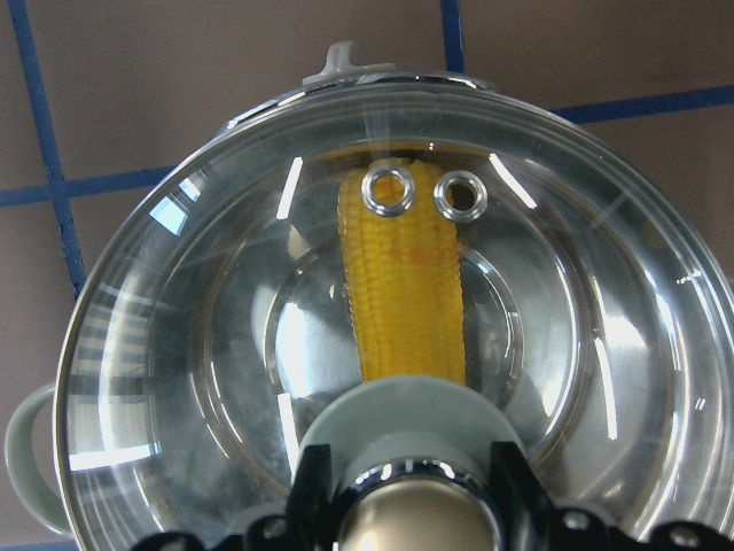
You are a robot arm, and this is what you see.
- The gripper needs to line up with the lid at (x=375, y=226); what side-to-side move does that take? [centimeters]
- 1.0cm to the left
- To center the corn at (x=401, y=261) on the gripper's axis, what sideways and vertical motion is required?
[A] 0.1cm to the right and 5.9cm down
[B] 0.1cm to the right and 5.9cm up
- [B] 0.1cm to the right and 5.9cm up
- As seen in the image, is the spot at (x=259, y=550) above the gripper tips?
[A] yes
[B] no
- [B] no
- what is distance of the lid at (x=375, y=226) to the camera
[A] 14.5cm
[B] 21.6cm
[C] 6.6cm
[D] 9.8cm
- [B] 21.6cm
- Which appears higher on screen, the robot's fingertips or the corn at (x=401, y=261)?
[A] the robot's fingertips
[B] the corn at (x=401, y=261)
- [B] the corn at (x=401, y=261)
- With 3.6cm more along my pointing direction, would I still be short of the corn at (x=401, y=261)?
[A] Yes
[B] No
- [A] Yes
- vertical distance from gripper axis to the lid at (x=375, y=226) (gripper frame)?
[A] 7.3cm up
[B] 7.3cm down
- [A] 7.3cm up
